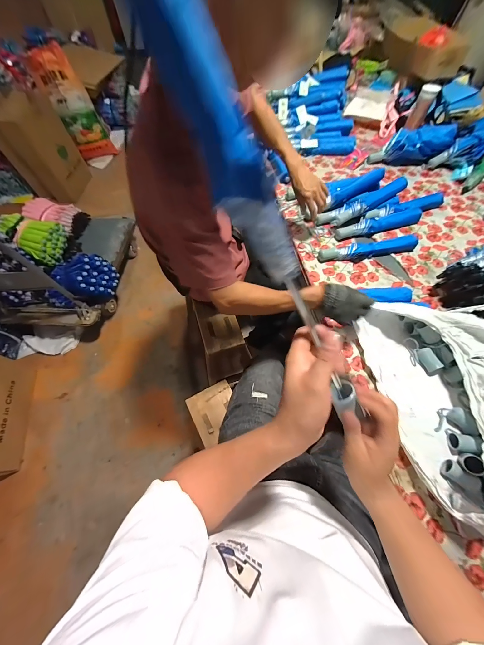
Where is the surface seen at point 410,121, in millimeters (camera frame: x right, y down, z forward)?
(747, -890, 1037)

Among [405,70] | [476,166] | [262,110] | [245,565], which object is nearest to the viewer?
[245,565]

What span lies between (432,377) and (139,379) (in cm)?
133.9

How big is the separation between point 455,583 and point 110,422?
1378mm

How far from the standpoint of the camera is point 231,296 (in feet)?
1.629

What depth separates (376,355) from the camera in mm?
629

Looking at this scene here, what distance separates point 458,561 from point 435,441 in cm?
20.9

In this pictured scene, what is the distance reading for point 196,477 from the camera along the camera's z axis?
0.297 meters

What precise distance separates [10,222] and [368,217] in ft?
5.781

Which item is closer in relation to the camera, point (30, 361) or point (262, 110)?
point (262, 110)

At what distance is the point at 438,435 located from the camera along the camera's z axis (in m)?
0.559

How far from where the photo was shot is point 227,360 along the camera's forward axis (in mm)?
1376

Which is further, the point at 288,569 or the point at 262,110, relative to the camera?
the point at 262,110

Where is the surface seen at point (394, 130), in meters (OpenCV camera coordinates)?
(0.735, -0.922, 1.125)

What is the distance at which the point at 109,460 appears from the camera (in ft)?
3.882

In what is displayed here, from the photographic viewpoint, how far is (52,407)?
4.279 feet

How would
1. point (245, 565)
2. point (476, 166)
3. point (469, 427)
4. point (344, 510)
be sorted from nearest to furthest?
point (245, 565) → point (344, 510) → point (469, 427) → point (476, 166)

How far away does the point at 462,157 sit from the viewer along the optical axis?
0.961 metres

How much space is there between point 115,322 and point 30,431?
703mm

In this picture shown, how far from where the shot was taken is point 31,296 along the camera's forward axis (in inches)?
51.88

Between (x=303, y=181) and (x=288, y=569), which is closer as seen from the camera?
(x=288, y=569)

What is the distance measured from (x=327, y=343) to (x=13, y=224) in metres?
1.750

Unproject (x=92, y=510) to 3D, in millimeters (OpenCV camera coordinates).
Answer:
(-687, 869, 1089)
